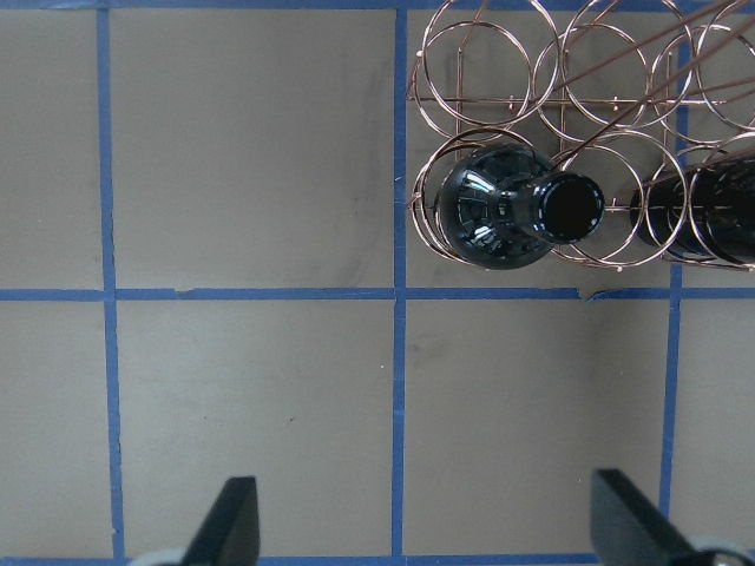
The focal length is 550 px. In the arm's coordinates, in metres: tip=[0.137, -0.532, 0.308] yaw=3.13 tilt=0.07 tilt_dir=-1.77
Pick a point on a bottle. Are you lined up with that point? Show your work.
Bottle: pixel (504, 205)
Spot straight below the gripper: (391, 341)
Error right in the picture ≈ 0.052 m
Error up in the picture ≈ 0.094 m
Picture right, in the arm's axes = (cos(yaw), sin(yaw)) = (cos(3.13), sin(3.13)) = (-1.000, 0.012)
Picture up, in the arm's axes = (-sin(yaw), cos(yaw)) = (-0.012, -1.000)
Move = error right × picture right + error up × picture up = 0.052 × (-1.000, 0.012) + 0.094 × (-0.012, -1.000) = (-0.053, -0.093) m
Goal = tip + move = (0.137, -0.532) + (-0.053, -0.093) = (0.084, -0.625) m
Length of the move = √((-0.053)² + (-0.093)²) = 0.107 m
Lined up (within 0.02 m)? 0.107 ≥ 0.02, so no
